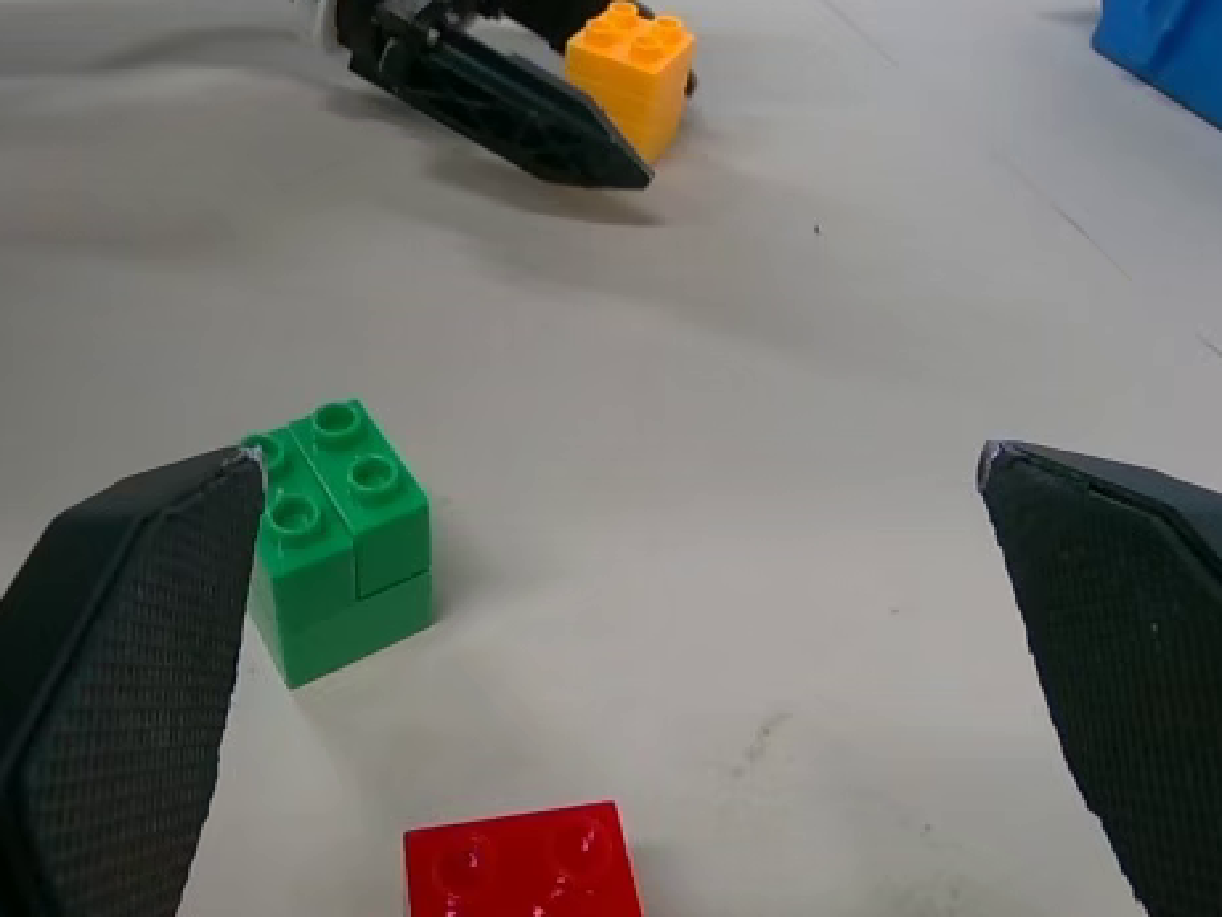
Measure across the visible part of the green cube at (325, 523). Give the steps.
Physical span ≈ 4.5 cm
Opposite edges: (283, 428), (381, 649)
Span in the image = √((381 − 283)² + (649 − 428)²) = 242 px
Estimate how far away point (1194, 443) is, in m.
0.264
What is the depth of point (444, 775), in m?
0.182
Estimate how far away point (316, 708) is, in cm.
18.9
